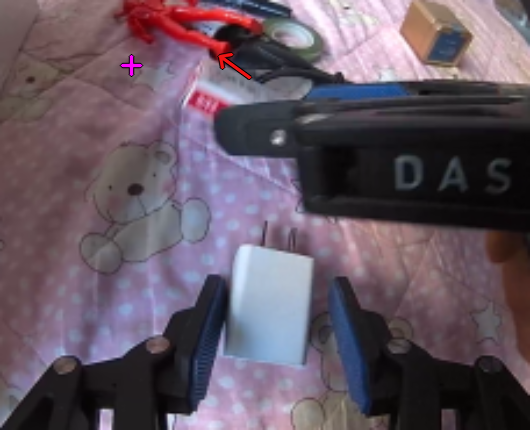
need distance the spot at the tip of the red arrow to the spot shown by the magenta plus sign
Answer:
distance from the spot at the tip of the red arrow to the spot shown by the magenta plus sign is roughly 6.0 centimeters
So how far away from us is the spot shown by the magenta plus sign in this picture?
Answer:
The spot shown by the magenta plus sign has a depth from the camera of 16.8 centimeters.
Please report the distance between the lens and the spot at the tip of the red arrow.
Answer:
In this image, the depth of the spot at the tip of the red arrow is roughly 15.6 centimeters.
